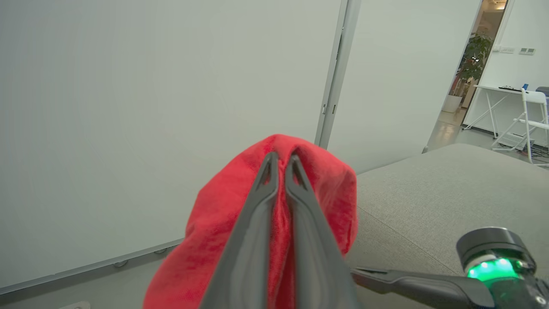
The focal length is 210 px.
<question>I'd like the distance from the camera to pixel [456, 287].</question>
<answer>Roughly 11.4 centimetres from the viewpoint.</answer>
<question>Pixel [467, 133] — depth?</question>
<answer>Its depth is about 350.2 centimetres.</answer>
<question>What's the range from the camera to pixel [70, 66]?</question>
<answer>Somewhere near 36.3 centimetres.</answer>
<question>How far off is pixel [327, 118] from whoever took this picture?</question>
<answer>79.9 centimetres.</answer>
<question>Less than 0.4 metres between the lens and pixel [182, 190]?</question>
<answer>Nope.</answer>
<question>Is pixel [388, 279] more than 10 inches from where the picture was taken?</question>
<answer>Nope.</answer>
